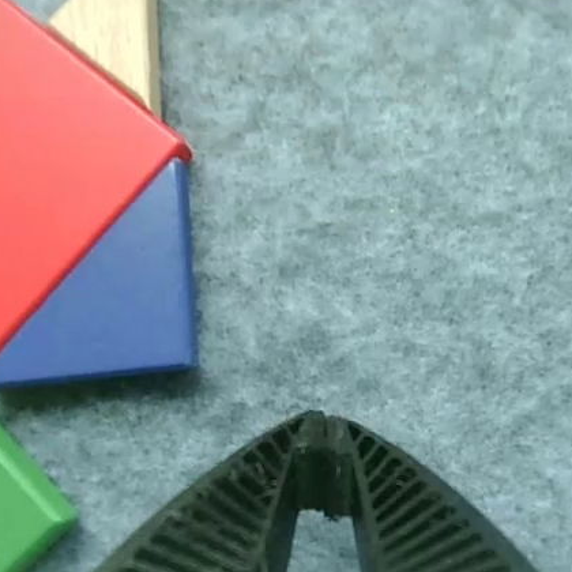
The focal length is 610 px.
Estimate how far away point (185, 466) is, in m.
0.133
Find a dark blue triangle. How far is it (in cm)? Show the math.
Position in the image: (108, 312)
Edges: (73, 269), (184, 368)
Apparent span = √((184 - 73)² + (368 - 269)²) = 149 px
Physical span ≈ 3.2 cm
Depth = focal length · physical span / apparent span = 610 · 3.2 / 149 = 13.1 cm
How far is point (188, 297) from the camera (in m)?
0.130
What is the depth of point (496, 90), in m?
0.145
